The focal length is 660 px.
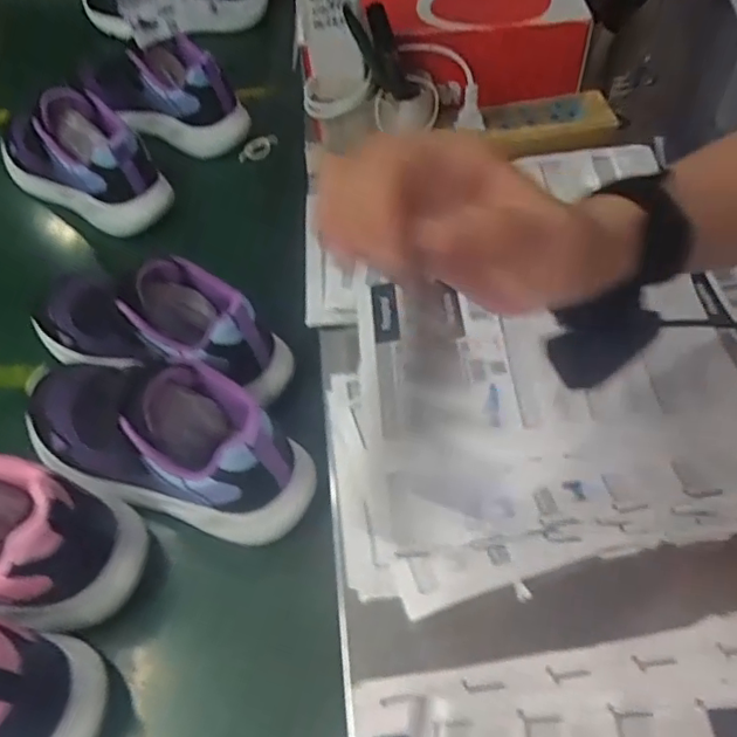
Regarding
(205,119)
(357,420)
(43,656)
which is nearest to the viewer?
(43,656)

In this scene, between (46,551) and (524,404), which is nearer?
(46,551)

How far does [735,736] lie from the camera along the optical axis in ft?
1.004

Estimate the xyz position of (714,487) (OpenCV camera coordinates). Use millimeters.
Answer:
(197, 68, 373)

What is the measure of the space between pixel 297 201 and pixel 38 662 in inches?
17.32

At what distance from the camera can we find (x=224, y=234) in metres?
0.647

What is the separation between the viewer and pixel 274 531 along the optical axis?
414 mm

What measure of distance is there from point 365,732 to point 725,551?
23.0 centimetres

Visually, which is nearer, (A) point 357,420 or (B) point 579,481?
(B) point 579,481

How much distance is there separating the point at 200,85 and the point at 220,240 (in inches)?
5.52

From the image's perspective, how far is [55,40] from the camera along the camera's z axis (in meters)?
0.862

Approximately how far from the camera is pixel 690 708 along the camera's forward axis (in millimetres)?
315

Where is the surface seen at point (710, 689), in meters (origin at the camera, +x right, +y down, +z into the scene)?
(0.166, 0.156, 0.320)

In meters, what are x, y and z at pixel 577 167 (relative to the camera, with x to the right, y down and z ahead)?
(0.176, -0.169, 0.550)

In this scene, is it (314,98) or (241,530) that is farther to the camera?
(314,98)

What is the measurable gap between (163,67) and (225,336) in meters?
0.361

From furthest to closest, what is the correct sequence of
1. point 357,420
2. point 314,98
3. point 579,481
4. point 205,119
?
1. point 205,119
2. point 314,98
3. point 357,420
4. point 579,481

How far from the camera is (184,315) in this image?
47.2 centimetres

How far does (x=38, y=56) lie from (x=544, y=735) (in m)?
0.978

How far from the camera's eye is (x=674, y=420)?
0.400 m

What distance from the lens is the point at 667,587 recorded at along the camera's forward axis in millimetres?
385

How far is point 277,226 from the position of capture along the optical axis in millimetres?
646

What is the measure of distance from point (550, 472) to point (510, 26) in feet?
1.229
